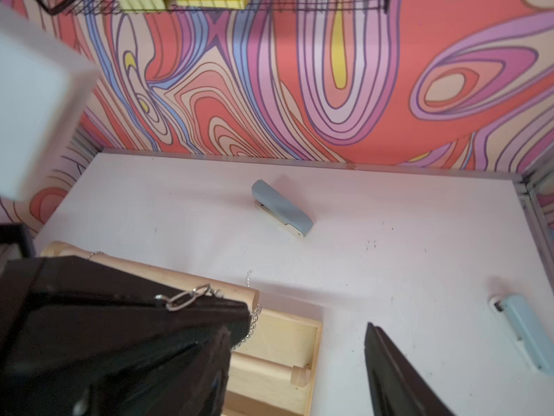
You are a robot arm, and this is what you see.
[request] State whether the grey-blue stapler at <282, 209> appears left or right of the gripper.
[reply] Left.
[request] Does the small pale-blue stapler at <526, 331> lie left or right of the jaws?
[reply] Right.
[request] How far ahead along the tool axis is the small pale-blue stapler at <526, 331> from the TCP? Roughly is fine. Spell it out.
[reply] One hundred seventy-five millimetres.
